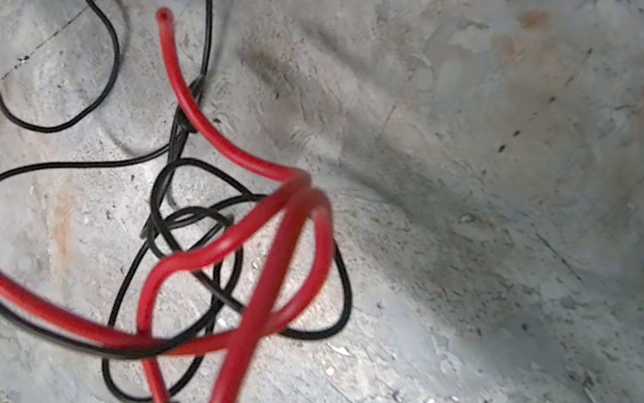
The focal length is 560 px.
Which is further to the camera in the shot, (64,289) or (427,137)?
(64,289)

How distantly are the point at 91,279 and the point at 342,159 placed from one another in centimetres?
9.0

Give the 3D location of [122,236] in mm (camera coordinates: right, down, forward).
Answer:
(-63, 11, 172)

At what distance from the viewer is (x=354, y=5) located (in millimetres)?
144

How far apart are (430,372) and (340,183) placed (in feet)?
0.16

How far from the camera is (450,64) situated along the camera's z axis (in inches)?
5.57

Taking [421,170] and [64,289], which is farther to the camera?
[64,289]

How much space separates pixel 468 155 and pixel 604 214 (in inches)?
1.13

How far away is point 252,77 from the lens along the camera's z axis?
15.3 cm

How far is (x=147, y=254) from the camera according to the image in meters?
0.17

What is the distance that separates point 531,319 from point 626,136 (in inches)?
1.70

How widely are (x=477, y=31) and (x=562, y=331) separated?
0.07m

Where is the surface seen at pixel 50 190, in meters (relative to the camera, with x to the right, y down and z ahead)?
(-0.091, -0.003, 0.176)

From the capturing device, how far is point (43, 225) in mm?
179

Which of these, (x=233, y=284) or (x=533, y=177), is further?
(x=233, y=284)

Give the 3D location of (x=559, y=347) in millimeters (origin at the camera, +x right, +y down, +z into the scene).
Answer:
(50, 29, 147)

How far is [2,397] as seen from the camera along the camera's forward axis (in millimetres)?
196

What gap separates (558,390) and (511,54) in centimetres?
7.2

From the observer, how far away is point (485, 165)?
0.14 m

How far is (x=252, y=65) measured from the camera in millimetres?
153

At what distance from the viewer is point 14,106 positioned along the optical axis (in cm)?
17.6
